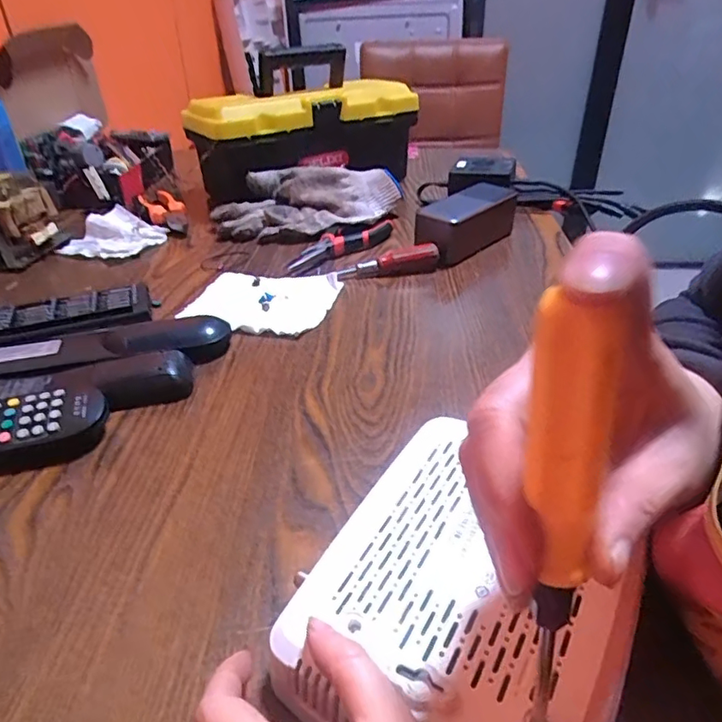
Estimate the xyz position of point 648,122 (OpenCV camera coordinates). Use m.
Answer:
(0.924, -0.767, 1.771)

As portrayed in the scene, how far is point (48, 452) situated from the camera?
347 mm

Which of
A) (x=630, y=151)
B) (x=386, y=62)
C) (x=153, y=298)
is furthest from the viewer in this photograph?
(x=630, y=151)

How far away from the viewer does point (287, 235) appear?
63.7 centimetres

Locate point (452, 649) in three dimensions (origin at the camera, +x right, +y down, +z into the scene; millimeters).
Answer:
(36, 113, 214)

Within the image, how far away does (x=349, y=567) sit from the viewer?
0.249m

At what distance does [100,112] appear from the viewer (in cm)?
119.7

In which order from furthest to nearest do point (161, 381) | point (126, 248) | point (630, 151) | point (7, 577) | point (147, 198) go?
1. point (630, 151)
2. point (147, 198)
3. point (126, 248)
4. point (161, 381)
5. point (7, 577)

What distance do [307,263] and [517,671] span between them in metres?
0.442

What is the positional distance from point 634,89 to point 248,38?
1210 millimetres

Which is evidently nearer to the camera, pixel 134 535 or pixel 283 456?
pixel 134 535

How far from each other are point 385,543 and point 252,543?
0.266 feet

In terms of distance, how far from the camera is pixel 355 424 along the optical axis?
1.243 feet

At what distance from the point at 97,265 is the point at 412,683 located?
0.540 m

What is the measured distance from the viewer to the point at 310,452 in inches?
14.04

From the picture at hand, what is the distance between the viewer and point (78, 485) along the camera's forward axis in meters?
0.334

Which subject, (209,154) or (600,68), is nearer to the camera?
(209,154)

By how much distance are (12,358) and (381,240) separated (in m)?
0.386

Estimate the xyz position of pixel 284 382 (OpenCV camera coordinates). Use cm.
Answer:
(-5.8, 1.7, 41.8)

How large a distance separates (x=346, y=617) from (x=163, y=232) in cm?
54.5

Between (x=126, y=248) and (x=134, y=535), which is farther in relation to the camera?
(x=126, y=248)

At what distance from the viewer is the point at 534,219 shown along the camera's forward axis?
26.91 inches

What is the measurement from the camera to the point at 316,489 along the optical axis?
33.1 centimetres
